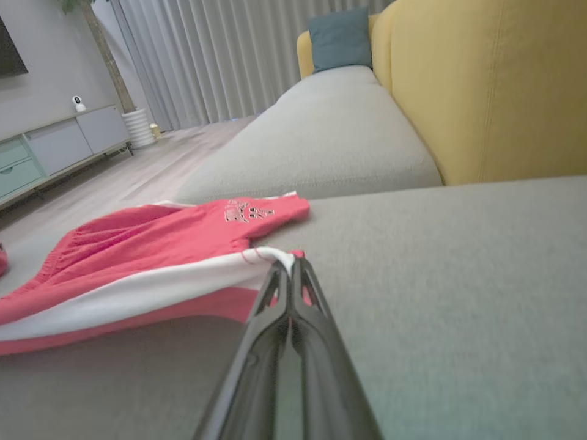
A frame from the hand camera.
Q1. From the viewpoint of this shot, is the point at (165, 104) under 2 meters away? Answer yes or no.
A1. no

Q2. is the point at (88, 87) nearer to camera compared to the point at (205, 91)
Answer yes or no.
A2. yes

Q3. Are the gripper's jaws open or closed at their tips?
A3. Closed

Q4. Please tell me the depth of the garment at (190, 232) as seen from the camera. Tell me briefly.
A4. 0.33 meters from the camera.

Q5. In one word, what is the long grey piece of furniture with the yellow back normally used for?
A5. Sitting

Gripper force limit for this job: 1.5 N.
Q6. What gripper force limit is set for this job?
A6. The gripper force limit is set to 1.5 N.

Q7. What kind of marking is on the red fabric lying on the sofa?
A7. It has a small dark and white printed design.

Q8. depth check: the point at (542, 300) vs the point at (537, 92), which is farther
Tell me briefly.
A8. I think the point at (537, 92).

